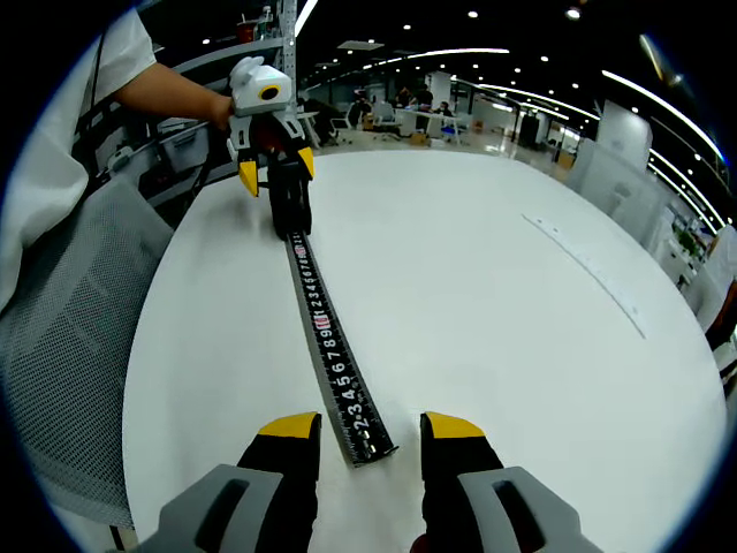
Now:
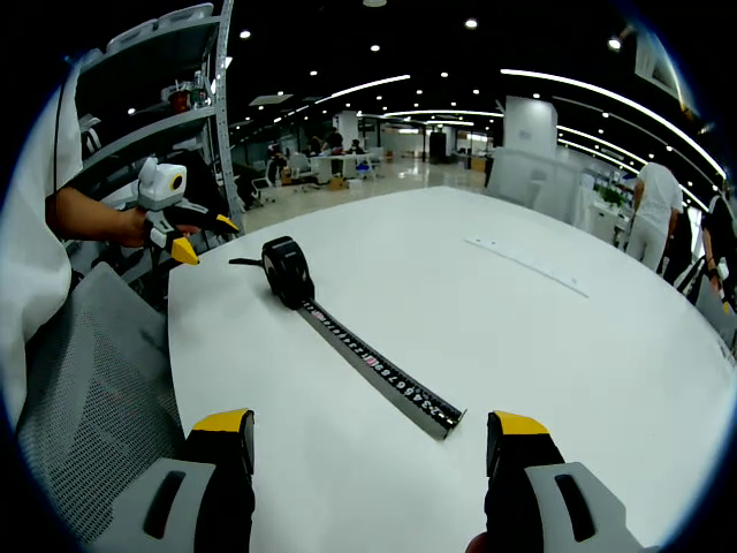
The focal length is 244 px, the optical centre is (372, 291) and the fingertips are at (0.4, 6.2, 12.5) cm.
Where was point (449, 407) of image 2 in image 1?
[380, 428]
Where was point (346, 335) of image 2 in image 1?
[314, 281]
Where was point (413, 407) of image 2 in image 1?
[335, 407]
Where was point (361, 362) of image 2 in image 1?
[309, 320]
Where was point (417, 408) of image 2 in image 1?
[338, 410]
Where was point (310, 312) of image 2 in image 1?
[293, 246]
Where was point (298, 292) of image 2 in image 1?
[291, 222]
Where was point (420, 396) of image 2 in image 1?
[354, 395]
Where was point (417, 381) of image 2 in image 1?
[360, 372]
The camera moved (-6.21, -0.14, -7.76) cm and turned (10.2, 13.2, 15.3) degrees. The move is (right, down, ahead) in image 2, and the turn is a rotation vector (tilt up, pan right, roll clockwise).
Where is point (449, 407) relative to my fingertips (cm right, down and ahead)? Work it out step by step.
Same point in image 1: (380, 428)
Lens distortion: noticeable, but triangulation still works here
Without the rotation = (380, 428) rotated by (-10.2, -13.2, -15.3) degrees = (368, 492)
Shift in y = 492 - 407 = 85 px
Pixels from centre = 492 - 291 = 201 px
Depth = (focal length × move down - pixels from centre × move ahead) / shift = (244 × (-0.14) - 201 × (-7.76)) / 85 = (-34.16 - (-1559.76)) / 85 = 1525.6 / 85 = 17.9 cm
Right of the camera ≈ 6.4 cm
Down from the camera ≈ 9.6 cm
From the fingertips = (right, down, depth) - fingertips = (6.4, 9.6, 17.9) - (0.4, 6.2, 12.5) = (6.0, 3.4, 5.4) cm
Between the fingers? no
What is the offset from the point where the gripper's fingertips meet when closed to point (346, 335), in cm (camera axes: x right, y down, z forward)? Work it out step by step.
Same point in image 1: (314, 281)
Lens distortion: small
Without the rotation = (314, 281) rotated by (-10.2, -13.2, -15.3) degrees = (255, 351)
Shift in x = 255 - 346 = -91 px
Pixels from centre = 255 - 372 = -117 px
Depth = (focal length × move right - pixels from centre × move ahead) / shift = (244 × (-6.21) - (-117) × (-7.76)) / (-91) = (-1515.24 - 907.92) / (-91) = -2423.16 / (-91) = 26.6 cm
Right of the camera ≈ -2.9 cm
Down from the camera ≈ 5.0 cm
From the fingertips = (right, down, depth) - fingertips = (-2.9, 5.0, 26.6) - (0.4, 6.2, 12.5) = (-3.3, -1.2, 14.1) cm
Between the fingers? no
